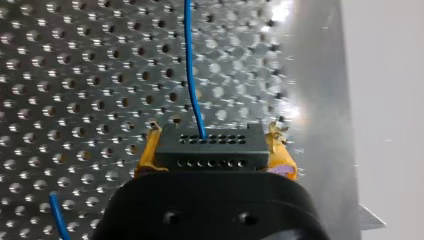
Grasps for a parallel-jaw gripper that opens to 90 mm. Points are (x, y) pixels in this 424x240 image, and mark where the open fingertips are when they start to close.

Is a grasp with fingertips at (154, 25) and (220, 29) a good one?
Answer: Yes

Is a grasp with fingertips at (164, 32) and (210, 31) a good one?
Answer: Yes

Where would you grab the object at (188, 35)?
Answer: [[171, 48], [205, 48]]

